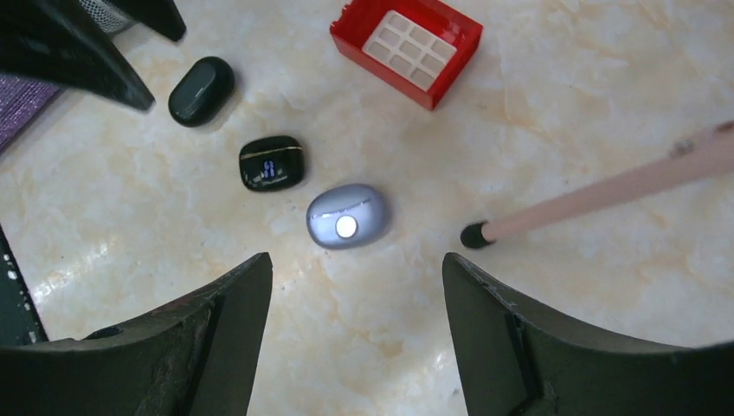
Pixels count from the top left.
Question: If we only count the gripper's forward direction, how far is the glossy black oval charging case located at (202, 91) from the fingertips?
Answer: Roughly 19.8 cm ahead of the tips.

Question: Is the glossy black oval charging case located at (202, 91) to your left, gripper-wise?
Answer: Yes

